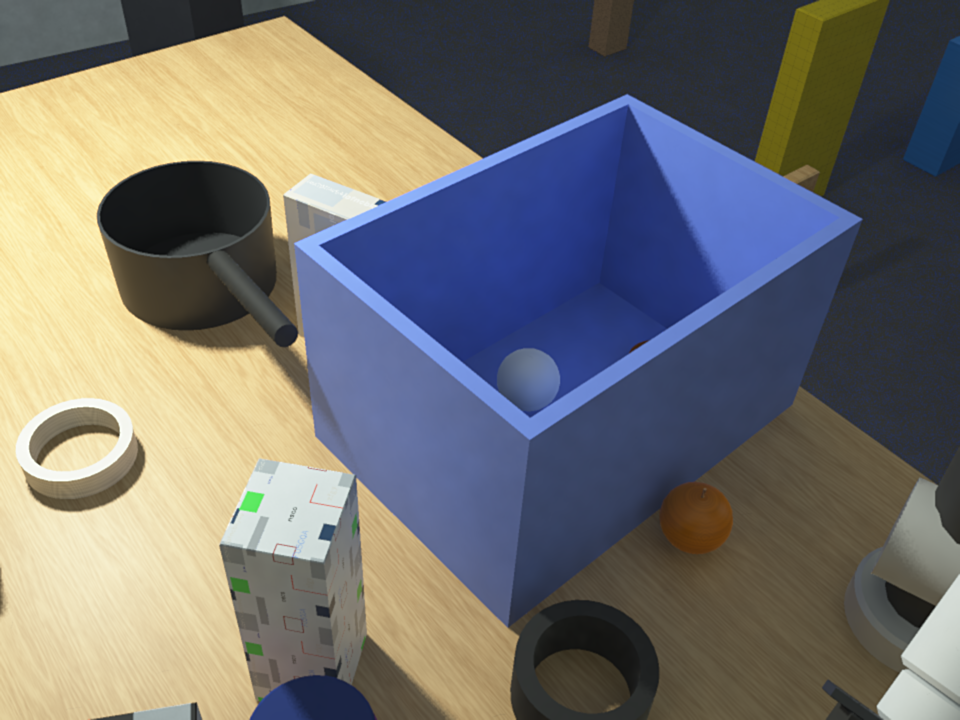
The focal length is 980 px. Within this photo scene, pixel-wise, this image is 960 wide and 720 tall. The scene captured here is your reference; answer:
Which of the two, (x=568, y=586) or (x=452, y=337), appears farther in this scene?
(x=452, y=337)

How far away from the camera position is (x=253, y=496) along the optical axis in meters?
0.609

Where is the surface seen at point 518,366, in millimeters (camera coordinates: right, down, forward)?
(34, 6, 860)

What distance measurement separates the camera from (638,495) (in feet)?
2.635

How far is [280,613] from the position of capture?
0.623m

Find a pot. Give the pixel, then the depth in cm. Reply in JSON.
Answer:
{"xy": [187, 226], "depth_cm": 110.1}

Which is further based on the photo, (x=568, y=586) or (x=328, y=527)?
(x=568, y=586)

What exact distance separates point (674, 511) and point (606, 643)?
0.126 metres

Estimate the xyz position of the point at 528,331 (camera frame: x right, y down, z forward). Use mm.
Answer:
(50, -29, 1014)

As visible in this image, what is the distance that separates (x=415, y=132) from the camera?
129.5cm

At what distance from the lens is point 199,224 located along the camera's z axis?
110.3cm

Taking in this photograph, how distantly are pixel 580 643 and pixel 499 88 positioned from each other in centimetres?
261.5

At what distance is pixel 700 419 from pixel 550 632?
8.47 inches

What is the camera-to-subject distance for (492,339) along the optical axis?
0.992 meters

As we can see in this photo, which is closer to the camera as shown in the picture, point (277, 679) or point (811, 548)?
point (277, 679)

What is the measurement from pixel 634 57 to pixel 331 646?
3011mm

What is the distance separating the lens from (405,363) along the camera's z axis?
2.289 feet

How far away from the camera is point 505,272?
94.3 centimetres
